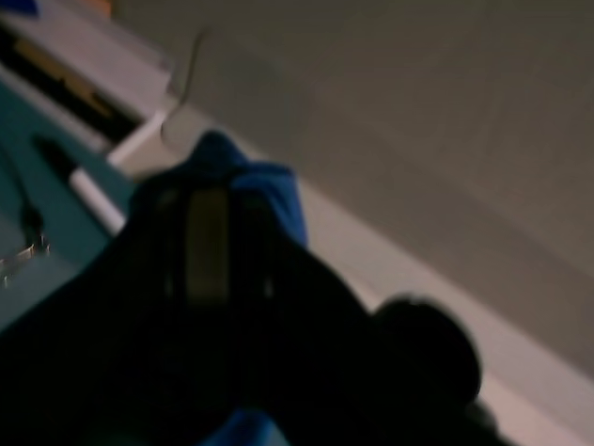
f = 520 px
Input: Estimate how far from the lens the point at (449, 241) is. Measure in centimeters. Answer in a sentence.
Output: I'd estimate 50.7 cm.
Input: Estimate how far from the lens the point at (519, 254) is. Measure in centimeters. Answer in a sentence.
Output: I'd estimate 48.0 cm.
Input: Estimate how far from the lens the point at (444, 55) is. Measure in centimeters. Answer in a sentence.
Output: I'd estimate 39.4 cm.
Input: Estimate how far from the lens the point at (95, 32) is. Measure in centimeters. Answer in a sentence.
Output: I'd estimate 57.8 cm.
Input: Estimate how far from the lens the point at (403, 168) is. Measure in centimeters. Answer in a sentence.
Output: I'd estimate 47.7 cm.
